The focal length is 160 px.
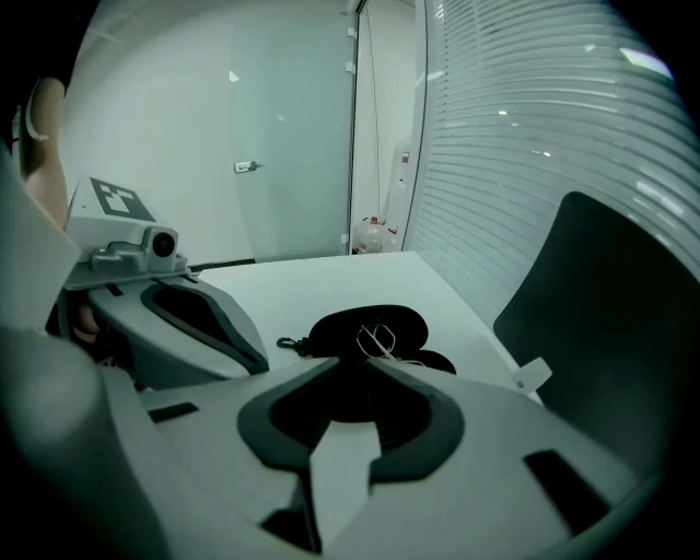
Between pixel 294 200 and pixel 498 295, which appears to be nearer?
pixel 498 295

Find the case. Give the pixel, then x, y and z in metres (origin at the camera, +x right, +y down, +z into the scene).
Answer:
(353, 323), at (0.004, 0.059, 0.217)

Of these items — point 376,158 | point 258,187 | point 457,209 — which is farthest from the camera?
point 376,158

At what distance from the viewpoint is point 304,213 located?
1.183 m

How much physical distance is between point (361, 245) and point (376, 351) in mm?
1379

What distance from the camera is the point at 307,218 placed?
1.209m

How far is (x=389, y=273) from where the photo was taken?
354mm

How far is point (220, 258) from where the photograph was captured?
123.4cm

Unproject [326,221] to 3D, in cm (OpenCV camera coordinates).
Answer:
(-19.5, -45.6, 125.2)

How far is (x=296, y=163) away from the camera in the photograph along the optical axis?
3.186ft

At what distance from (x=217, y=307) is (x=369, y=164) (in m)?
1.501

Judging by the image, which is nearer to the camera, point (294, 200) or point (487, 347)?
point (487, 347)

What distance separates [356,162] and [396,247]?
89.3 cm

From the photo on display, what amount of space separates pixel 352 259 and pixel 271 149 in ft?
3.613

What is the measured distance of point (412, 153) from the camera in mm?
364

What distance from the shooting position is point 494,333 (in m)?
0.199

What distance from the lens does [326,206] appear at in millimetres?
1184

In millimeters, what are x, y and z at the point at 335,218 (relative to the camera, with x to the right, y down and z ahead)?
(-126, -481, 1250)
